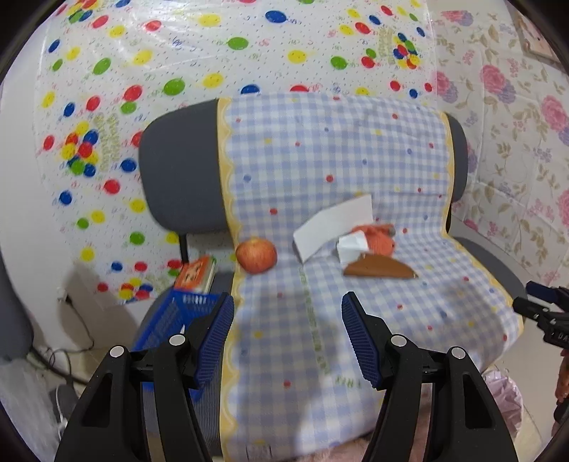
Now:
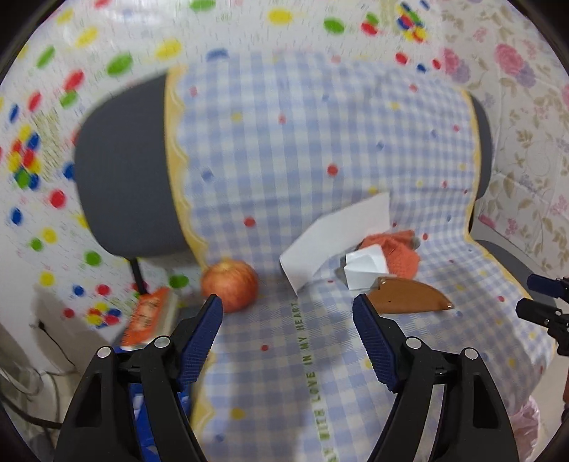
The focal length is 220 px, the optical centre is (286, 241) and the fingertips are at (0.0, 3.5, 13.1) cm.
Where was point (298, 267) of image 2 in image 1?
[305, 244]
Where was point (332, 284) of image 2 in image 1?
[329, 258]
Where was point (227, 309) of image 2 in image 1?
[255, 270]
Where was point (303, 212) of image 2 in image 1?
[310, 206]
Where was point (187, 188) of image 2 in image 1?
[233, 186]
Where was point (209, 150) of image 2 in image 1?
[249, 161]
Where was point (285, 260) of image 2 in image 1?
[296, 238]
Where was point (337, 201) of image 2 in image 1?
[333, 199]
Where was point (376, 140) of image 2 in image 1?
[362, 158]
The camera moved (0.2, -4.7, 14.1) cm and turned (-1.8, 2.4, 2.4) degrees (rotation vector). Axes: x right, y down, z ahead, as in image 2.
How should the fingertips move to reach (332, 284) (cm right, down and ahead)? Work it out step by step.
Same point in image 1: (329, 258)
Lens distortion: small
Corrected for the turn = (329, 258) rotated by (1.8, -2.4, -2.4) degrees = (320, 249)
Parallax in y = 249 - 284 = -35 px
Pixels from centre = 249 - 241 = 8 px
Depth = (focal length × move down - pixels from centre × move ahead) / parallax = (220 × (-4.7) - 8 × 14.1) / (-35) = (-1034 - 112.8) / (-35) = -1146.8 / (-35) = 32.8 cm
Right of the camera ≈ 7.0 cm
Down from the camera ≈ 6.4 cm
Offset = (right, down, depth) - fingertips = (7.0, 6.4, 32.8) - (0.0, 3.5, 13.1) = (7.0, 2.9, 19.7) cm
Is that point where the fingertips would close? no
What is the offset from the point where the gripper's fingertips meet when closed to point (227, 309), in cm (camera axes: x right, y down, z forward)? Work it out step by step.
Same point in image 1: (255, 270)
Lens distortion: too large to triangulate
Estimated depth ≈ 28.7 cm
Right of the camera ≈ -8.1 cm
Down from the camera ≈ 9.3 cm
Offset = (right, down, depth) - fingertips = (-8.1, 9.3, 28.7) - (0.0, 3.5, 13.1) = (-8.1, 5.8, 15.6) cm
Is that point where the fingertips would close? no
